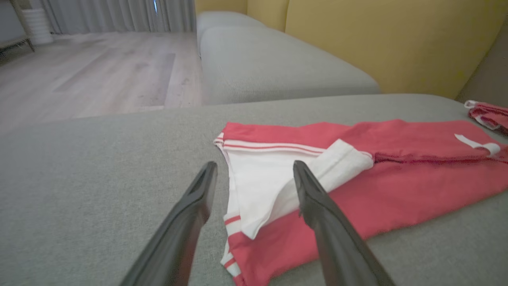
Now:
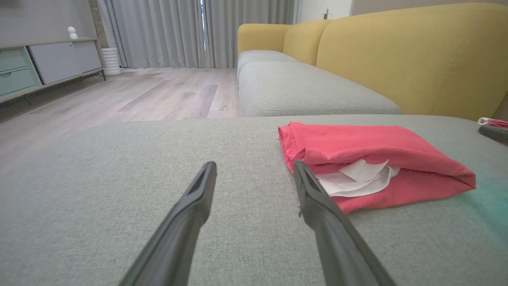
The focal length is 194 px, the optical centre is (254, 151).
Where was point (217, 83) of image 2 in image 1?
[174, 51]
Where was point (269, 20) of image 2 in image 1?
out of view
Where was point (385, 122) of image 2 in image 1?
[376, 108]
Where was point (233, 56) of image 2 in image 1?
[190, 17]
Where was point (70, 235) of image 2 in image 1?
out of view
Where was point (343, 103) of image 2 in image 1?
[324, 81]
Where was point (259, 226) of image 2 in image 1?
out of view
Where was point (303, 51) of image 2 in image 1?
[270, 15]
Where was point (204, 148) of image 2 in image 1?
[172, 167]
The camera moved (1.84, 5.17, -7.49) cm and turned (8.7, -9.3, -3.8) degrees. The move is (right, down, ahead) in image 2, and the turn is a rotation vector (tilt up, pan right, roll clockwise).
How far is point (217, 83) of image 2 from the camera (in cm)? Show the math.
In image 1: (174, 51)
Lens distortion: small
With the camera's turn undone = (174, 51) rotated by (-8.7, 9.3, 3.8) degrees = (218, 86)
Disparity in y = 86 − 83 = 3 px, too small to triangulate
Estimated depth ≈ 236.4 cm
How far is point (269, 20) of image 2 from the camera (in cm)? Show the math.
In image 1: out of view, so can't triangulate
Estimated depth ≈ 315.8 cm
